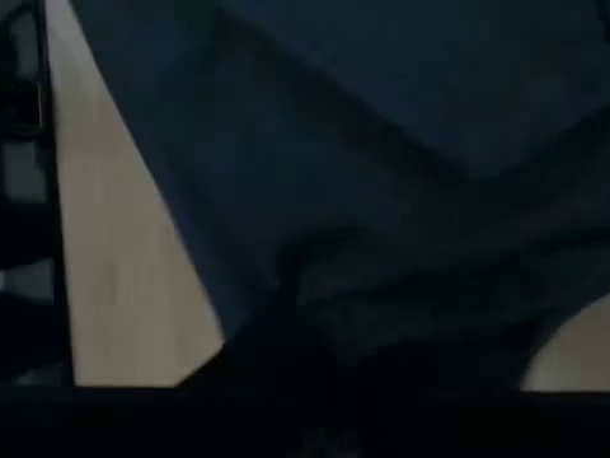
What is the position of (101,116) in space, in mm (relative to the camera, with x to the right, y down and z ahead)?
(-148, -82, 290)

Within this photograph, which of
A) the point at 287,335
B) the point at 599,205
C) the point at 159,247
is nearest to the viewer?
the point at 287,335

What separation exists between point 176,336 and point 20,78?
0.24 metres

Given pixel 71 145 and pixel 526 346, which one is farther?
pixel 71 145

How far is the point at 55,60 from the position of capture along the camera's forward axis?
0.32m

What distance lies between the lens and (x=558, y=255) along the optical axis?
5.65 inches

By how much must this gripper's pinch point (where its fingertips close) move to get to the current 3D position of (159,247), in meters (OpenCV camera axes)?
(-0.095, -0.007, 0.145)

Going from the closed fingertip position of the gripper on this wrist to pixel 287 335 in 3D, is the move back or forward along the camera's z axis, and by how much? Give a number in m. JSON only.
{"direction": "back", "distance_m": 0.033}

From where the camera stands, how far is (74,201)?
300 mm

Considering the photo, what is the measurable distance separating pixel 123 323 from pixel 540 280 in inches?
9.43

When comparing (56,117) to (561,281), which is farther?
(56,117)

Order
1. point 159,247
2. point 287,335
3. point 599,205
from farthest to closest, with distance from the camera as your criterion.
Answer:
point 159,247
point 599,205
point 287,335

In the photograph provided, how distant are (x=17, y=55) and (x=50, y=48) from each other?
1.00 inches

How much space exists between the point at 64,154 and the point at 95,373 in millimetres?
168

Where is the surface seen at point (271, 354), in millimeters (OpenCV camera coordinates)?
(-6, 21, 67)

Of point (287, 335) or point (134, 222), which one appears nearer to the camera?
point (287, 335)

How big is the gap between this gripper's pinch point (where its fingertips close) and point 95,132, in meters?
0.26

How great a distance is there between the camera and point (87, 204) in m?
0.29

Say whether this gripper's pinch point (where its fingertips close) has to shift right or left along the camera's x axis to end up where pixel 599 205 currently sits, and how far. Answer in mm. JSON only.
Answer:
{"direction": "right", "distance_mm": 91}

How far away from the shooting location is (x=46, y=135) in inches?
12.20

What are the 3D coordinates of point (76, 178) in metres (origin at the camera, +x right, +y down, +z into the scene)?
(-0.173, -0.038, 0.300)

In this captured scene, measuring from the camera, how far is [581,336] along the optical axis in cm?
15.1

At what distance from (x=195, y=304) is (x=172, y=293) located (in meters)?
0.02

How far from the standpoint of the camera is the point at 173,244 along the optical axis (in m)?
0.25

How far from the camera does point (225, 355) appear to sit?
0.07 metres

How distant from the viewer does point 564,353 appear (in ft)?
0.50
